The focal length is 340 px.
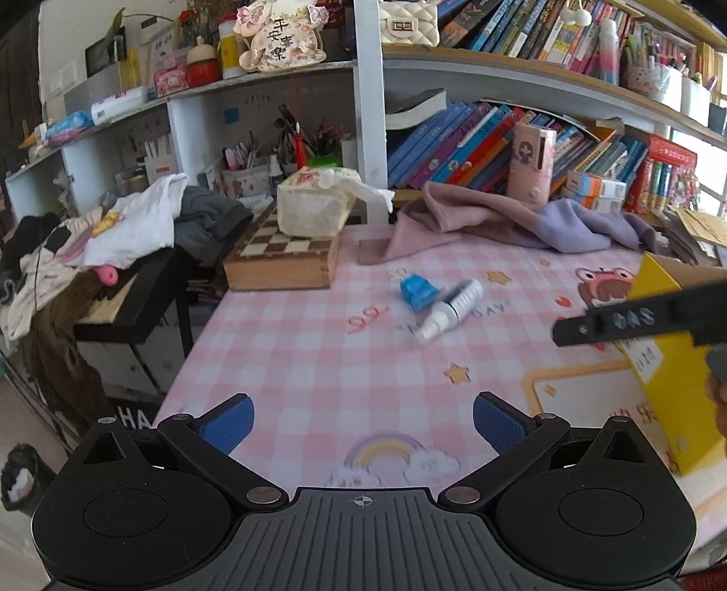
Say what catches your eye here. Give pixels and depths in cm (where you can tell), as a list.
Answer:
- white tube [447, 308]: 35.4 cm
- yellow cardboard box [667, 363]
- wooden chess box [284, 255]: 42.7 cm
- pink checked tablecloth [317, 354]: 35.1 cm
- tissue pack [313, 208]: 43.1 cm
- cluttered side table [138, 309]: 41.4 cm

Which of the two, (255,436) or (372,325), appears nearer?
(255,436)

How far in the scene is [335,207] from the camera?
43.2cm

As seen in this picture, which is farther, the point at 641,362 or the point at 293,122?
the point at 293,122

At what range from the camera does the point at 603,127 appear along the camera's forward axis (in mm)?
547

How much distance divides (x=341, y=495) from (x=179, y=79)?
77.5 cm

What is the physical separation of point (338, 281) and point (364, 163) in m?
0.23

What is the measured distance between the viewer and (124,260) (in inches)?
18.21

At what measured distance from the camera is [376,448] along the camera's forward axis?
0.26 m

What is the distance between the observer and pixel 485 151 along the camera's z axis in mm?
590

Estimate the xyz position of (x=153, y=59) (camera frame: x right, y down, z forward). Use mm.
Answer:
(-565, -679, 577)

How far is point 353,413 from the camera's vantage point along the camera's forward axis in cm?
29.0

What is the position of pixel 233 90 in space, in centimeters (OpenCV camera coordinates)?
(-34.5, -58.6, 70.1)

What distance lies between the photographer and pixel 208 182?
0.69 meters

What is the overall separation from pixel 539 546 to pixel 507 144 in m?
0.70

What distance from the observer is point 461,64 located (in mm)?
497

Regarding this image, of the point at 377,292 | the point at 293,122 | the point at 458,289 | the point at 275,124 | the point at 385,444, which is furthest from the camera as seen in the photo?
the point at 275,124

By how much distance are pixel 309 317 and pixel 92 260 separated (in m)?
0.42
